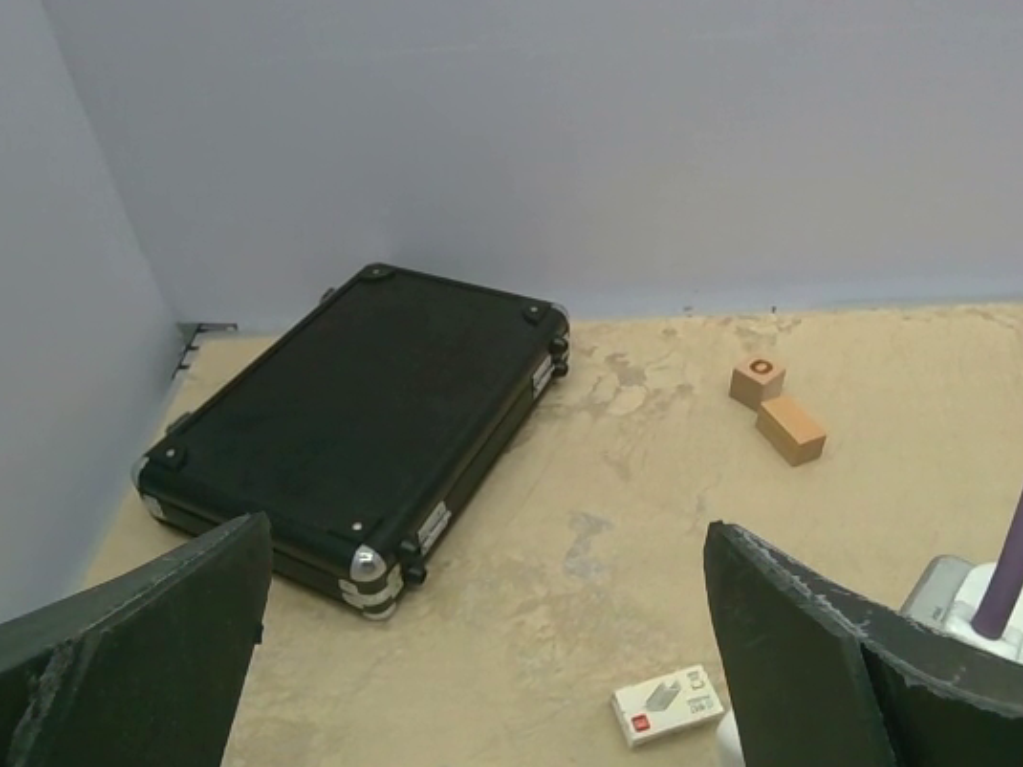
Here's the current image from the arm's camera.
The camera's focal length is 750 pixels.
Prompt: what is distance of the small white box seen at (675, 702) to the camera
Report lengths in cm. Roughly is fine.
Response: The small white box seen at (675, 702) sits about 41 cm away.

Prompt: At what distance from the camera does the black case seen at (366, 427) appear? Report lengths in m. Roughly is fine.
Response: The black case seen at (366, 427) sits about 0.52 m away.

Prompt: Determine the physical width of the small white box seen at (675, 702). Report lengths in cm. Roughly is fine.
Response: I'd estimate 3 cm.

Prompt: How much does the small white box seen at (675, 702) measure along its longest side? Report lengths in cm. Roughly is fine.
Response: I make the small white box seen at (675, 702) about 6 cm.

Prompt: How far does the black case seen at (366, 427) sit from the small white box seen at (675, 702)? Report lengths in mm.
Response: Just about 268 mm.

